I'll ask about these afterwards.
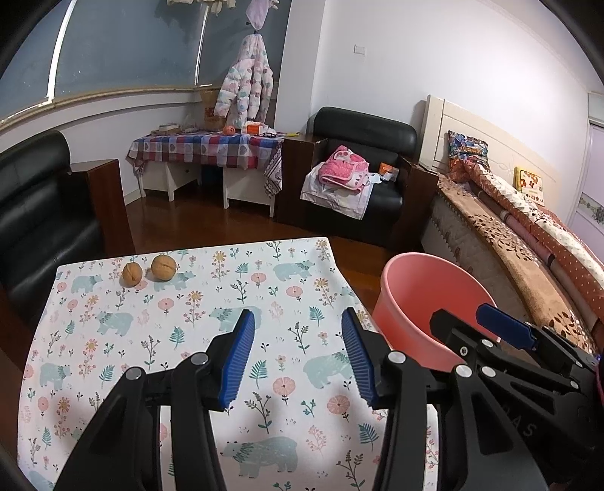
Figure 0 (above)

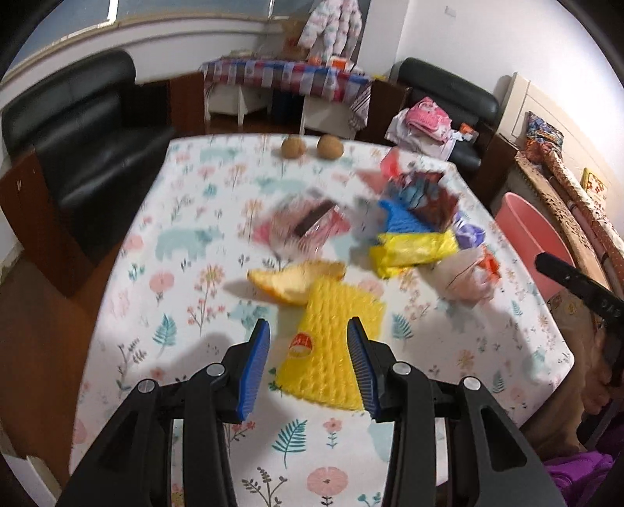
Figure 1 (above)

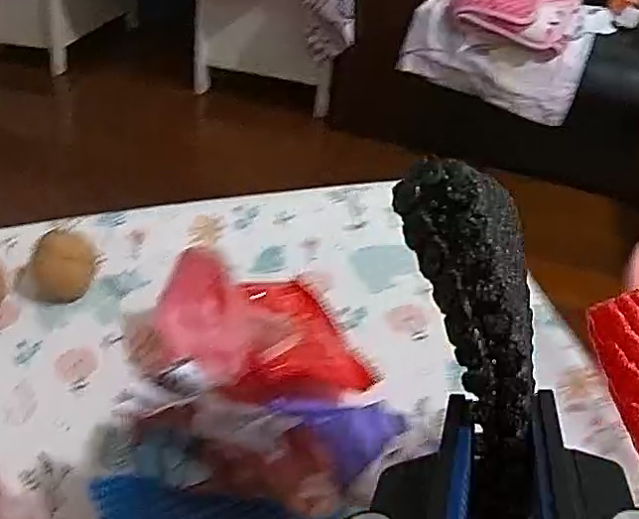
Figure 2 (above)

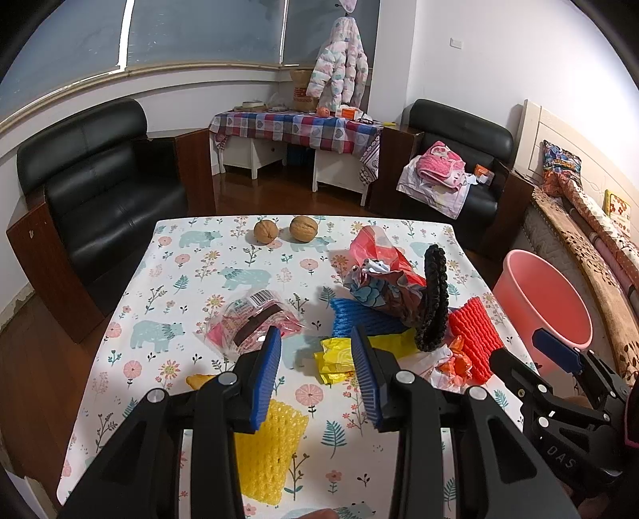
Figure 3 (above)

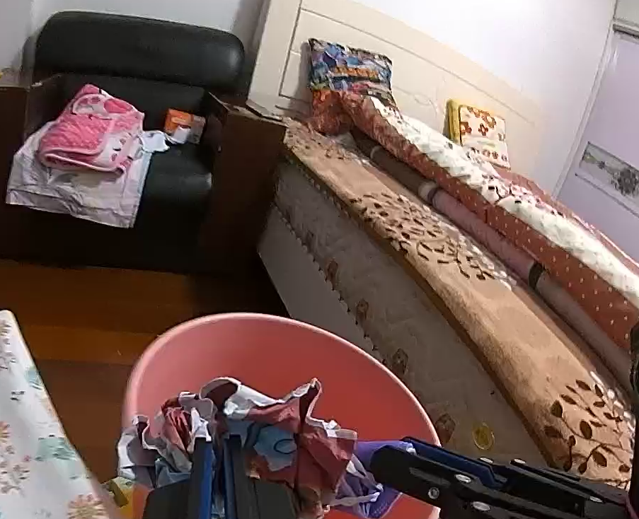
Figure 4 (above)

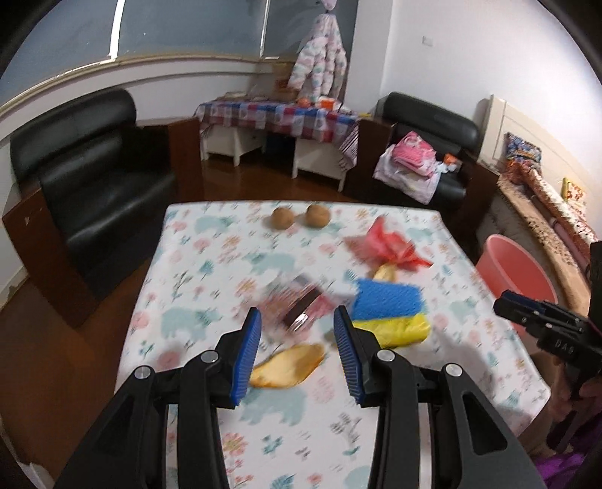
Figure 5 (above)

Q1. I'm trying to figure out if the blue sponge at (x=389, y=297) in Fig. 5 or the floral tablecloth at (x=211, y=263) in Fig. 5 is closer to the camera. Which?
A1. the blue sponge

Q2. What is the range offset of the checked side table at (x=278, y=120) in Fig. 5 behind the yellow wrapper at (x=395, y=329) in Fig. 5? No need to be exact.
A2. about 113 cm

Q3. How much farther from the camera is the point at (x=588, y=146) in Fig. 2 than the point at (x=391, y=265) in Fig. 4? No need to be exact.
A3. 44 cm

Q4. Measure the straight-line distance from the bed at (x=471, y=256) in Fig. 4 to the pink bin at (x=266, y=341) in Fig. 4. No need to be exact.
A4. about 58 cm

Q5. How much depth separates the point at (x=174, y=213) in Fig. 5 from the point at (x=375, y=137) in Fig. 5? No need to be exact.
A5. about 83 cm

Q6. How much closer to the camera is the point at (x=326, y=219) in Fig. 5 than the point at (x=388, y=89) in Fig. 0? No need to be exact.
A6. 106 cm

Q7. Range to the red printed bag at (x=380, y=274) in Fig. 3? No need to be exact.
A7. about 20 cm

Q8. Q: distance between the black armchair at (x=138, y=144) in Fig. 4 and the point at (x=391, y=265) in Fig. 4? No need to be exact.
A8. about 79 cm

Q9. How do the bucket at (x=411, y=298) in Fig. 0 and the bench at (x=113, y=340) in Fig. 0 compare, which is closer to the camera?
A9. the bench

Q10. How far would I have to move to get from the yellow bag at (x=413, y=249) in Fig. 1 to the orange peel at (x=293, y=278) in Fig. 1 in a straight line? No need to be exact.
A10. about 11 cm

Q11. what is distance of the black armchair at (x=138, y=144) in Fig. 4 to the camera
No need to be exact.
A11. about 113 cm

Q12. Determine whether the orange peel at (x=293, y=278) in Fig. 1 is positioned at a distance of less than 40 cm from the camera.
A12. yes

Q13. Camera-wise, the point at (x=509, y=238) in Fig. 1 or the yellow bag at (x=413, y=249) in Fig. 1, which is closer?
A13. the yellow bag at (x=413, y=249) in Fig. 1

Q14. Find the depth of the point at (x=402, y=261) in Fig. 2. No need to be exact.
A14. about 36 cm

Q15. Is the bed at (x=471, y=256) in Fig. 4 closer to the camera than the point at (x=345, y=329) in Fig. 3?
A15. no

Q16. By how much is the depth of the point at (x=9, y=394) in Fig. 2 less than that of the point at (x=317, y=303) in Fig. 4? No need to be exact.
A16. 75 cm

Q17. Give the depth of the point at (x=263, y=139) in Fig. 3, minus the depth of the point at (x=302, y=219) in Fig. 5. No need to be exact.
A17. 128 cm

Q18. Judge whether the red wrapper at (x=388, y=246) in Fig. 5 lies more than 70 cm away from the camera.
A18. no

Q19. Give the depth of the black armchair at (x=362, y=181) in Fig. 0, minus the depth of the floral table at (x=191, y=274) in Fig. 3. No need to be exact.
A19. 91 cm

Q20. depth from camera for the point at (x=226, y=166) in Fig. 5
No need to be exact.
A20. about 173 cm

